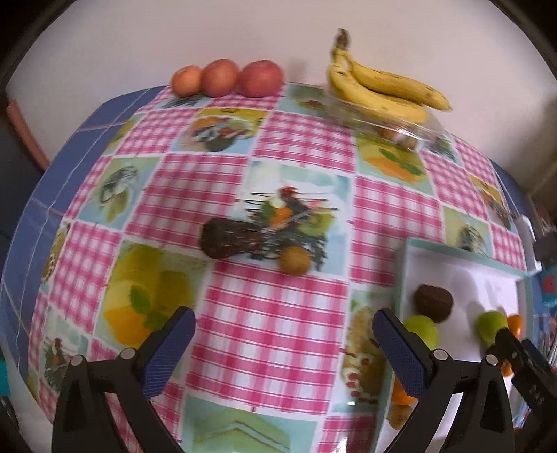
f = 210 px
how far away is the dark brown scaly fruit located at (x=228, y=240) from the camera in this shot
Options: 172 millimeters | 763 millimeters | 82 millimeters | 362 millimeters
172 millimeters
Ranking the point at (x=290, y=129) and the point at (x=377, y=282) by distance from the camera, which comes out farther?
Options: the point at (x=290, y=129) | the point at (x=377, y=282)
the point at (x=290, y=129)
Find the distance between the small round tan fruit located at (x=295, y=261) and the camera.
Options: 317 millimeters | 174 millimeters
174 millimeters
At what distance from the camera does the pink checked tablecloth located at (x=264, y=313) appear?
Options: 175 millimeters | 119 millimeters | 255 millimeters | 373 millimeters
175 millimeters
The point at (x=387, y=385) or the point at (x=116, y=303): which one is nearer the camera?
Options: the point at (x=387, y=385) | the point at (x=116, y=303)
the point at (x=387, y=385)
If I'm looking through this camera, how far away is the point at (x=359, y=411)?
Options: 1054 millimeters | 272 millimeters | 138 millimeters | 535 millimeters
138 millimeters
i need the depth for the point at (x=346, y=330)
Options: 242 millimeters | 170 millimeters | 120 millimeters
170 millimeters
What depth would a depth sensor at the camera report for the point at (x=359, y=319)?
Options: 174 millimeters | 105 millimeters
174 millimeters
